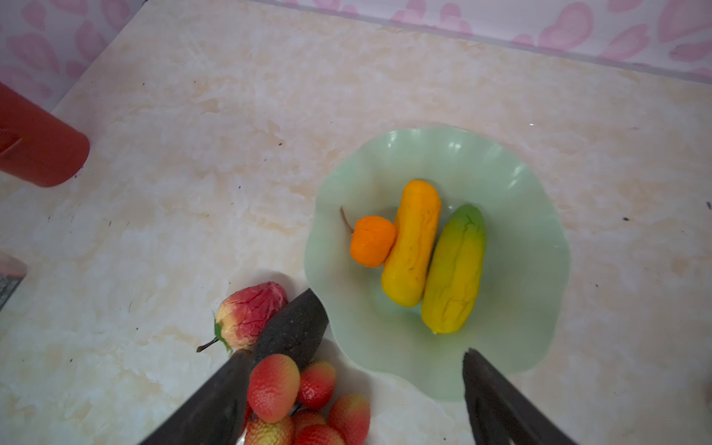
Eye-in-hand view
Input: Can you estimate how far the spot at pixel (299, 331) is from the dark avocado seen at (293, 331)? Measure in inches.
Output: Somewhere around 0.2 inches.
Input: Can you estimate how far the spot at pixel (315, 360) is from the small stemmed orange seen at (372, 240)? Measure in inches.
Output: Somewhere around 4.6 inches.
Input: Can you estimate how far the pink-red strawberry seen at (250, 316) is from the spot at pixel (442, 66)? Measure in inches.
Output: Somewhere around 15.4 inches.
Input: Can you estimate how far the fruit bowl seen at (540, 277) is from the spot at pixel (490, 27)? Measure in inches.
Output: Somewhere around 14.7 inches.
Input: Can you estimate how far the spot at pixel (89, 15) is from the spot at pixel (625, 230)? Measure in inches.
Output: Somewhere around 35.6 inches.
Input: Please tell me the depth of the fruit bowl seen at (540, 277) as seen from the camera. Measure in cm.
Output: Close to 21.2 centimeters.
